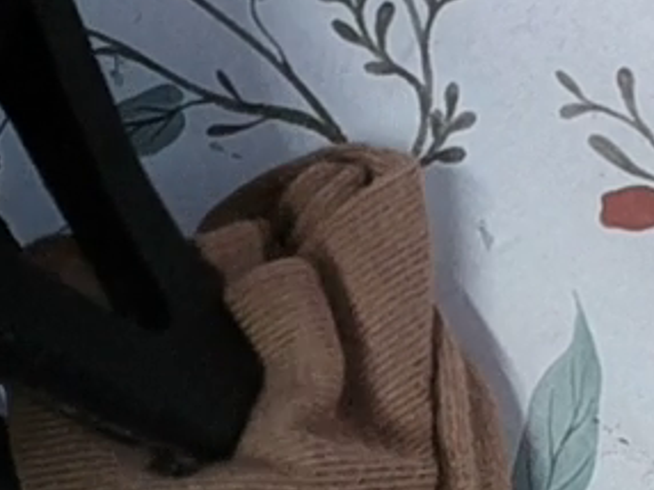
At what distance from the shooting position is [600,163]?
0.375 ft

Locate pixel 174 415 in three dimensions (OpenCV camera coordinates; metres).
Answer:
(-0.017, 0.019, 0.084)

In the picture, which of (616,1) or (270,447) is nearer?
(270,447)

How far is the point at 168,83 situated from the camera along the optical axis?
15.0cm

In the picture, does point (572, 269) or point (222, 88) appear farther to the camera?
point (222, 88)

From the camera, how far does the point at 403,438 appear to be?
94 millimetres

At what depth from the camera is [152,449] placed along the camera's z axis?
84 mm

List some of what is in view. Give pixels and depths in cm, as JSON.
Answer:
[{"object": "wad", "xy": [332, 422], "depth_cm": 9.0}]

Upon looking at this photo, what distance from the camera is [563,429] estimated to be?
10.6cm

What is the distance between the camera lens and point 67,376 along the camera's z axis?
7.7cm

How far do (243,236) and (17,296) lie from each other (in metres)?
0.039

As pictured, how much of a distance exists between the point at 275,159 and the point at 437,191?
1.19 inches

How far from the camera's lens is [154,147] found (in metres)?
0.147

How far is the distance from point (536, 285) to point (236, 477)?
56mm

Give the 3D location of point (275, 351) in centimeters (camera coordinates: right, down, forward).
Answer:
(-0.6, 1.3, 9.4)

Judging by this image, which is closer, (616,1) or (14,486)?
(14,486)

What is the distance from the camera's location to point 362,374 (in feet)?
0.317

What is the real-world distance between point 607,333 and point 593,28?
0.159 feet
